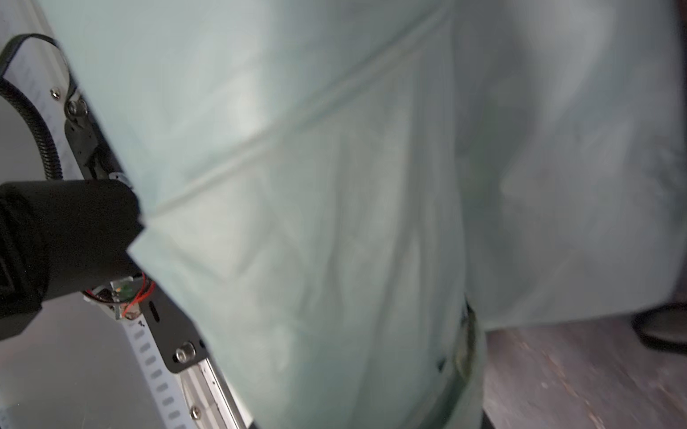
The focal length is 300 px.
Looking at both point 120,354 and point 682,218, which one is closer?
point 682,218

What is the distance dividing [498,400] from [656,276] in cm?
7.4

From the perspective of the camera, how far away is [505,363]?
4.77 inches

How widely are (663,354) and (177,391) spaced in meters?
0.281

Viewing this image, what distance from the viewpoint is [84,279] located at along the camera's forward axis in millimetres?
162

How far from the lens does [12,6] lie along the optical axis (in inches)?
10.46

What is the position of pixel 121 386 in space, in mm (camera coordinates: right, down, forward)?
(-189, 138, 266)

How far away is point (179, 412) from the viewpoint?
231 mm

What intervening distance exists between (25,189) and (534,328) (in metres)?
0.239

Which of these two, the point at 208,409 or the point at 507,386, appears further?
the point at 208,409

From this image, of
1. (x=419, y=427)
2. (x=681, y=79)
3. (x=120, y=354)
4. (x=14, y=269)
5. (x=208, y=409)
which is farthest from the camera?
(x=120, y=354)

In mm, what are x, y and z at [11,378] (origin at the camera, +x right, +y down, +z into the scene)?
(-400, 186, 385)

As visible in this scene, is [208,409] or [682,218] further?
[208,409]

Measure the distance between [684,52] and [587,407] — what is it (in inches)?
4.71

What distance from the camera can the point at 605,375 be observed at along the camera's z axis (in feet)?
0.345

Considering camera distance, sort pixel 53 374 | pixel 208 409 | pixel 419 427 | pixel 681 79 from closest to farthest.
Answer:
pixel 419 427
pixel 681 79
pixel 208 409
pixel 53 374

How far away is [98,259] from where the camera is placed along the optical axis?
6.46 inches

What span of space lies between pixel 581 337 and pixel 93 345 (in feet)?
1.195

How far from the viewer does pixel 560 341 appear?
111mm

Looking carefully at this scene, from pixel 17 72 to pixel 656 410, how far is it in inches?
18.18

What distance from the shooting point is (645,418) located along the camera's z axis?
101mm

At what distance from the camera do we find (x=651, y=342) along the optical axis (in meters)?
0.098

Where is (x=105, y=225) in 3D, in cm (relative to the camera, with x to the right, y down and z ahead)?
(-12.5, 0.6, 16.7)
